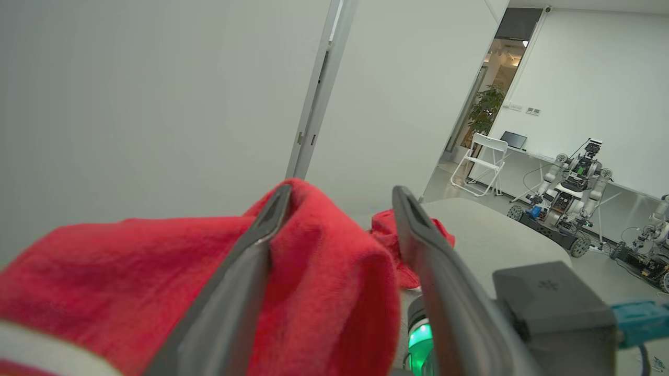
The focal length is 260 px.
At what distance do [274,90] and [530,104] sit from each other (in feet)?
13.39

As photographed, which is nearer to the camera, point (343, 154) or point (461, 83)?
point (343, 154)

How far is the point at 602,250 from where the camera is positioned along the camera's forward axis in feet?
8.28

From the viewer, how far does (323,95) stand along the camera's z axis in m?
0.74

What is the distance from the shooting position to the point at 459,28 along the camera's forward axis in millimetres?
1066

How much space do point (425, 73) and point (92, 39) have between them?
1.02 meters

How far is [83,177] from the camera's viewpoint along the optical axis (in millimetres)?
448

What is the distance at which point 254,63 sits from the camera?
572 mm

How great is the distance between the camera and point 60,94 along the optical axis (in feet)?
1.25

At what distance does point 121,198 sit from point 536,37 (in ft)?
15.49

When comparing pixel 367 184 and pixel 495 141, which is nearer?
pixel 367 184

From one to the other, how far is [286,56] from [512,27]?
4.43 metres

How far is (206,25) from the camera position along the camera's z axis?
1.567 ft

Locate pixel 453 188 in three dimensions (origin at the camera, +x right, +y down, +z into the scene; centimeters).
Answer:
(161.4, 12.1, 346.2)

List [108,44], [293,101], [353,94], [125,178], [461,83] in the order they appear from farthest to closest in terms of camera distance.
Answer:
[461,83] > [353,94] > [293,101] > [125,178] > [108,44]

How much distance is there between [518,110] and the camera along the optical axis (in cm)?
355.7

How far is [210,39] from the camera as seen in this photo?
493mm

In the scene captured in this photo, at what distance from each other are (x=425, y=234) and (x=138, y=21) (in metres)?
0.56

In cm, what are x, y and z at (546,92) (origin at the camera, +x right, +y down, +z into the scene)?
(281.2, -115.5, 329.3)

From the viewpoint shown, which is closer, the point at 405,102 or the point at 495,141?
the point at 405,102

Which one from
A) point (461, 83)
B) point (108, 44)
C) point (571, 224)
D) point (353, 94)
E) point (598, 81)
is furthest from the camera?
point (598, 81)

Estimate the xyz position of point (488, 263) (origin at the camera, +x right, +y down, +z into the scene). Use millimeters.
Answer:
(369, 203, 605)

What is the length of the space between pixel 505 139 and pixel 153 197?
424.8cm
